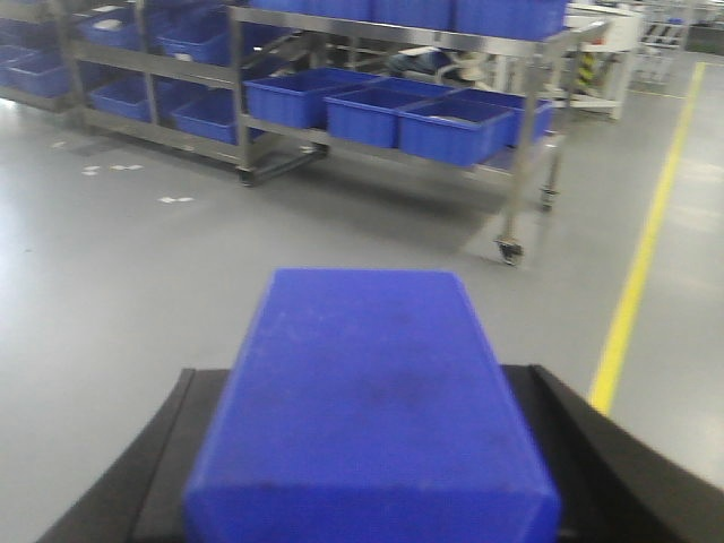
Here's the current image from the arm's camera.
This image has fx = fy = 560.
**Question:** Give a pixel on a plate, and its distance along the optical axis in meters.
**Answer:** I can't tell, because I don't see any plate.

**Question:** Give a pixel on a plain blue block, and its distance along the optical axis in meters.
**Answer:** [368, 396], 0.09m

